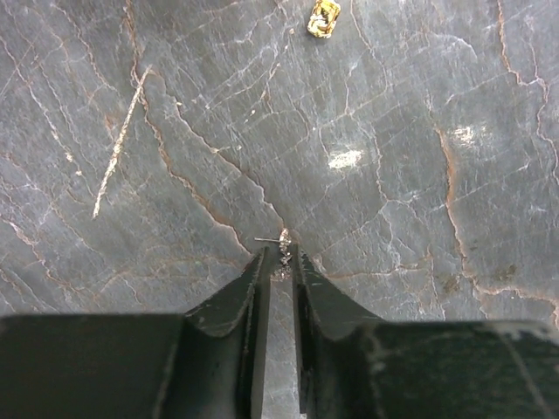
The table @ [437, 288] sits 15.8 centimeters from the camera.
Point [411, 77] has a depth from the camera of 13.1 centimeters.
From the look of it, point [113, 161] is 14.1 centimeters from the camera.
Seen from the camera, point [417, 201] lies at a depth of 14.6 centimeters.
Point [371, 297] has a depth from the camera of 15.9 centimeters.
Seen from the camera, point [218, 185] lies at a depth of 14.4 centimeters.
The distance separating point [113, 161] and the table @ [437, 288] is roughly 15.3 centimeters.
